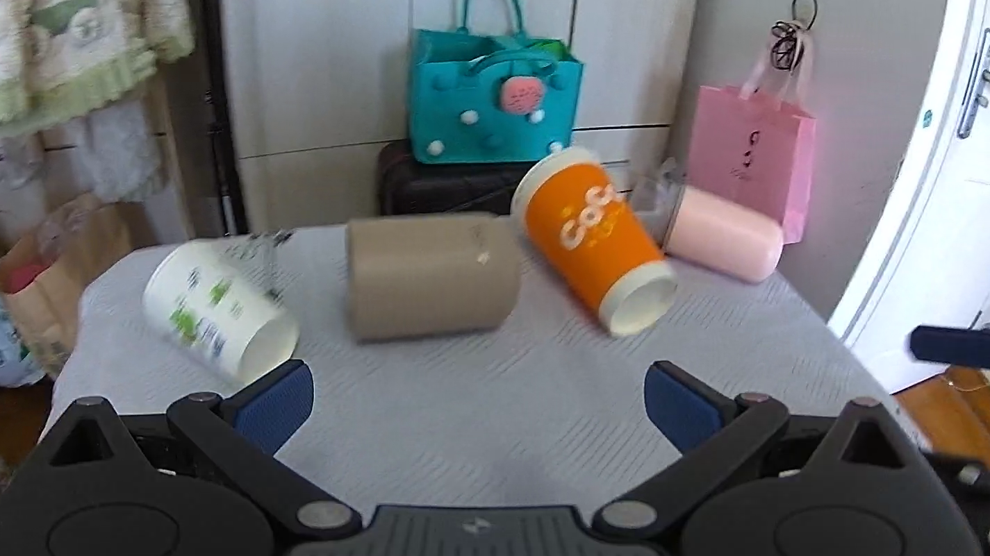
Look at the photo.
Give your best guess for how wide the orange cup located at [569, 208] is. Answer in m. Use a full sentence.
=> The width of the orange cup located at [569, 208] is 0.070 meters.
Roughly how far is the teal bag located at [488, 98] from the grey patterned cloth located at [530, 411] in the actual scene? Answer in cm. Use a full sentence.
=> The straight-line distance between the teal bag located at [488, 98] and the grey patterned cloth located at [530, 411] is 64.8 centimeters.
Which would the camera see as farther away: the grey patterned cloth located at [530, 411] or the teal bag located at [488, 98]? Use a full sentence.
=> Of the grey patterned cloth located at [530, 411] and the teal bag located at [488, 98], the one farther from the camera is the teal bag.
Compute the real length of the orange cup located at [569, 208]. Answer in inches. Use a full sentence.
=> Taking its longest dimension, the orange cup located at [569, 208] measures about 6.0 inches.
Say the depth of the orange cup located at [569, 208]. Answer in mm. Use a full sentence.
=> Along the camera's viewing axis, the orange cup located at [569, 208] is 376 millimeters out.
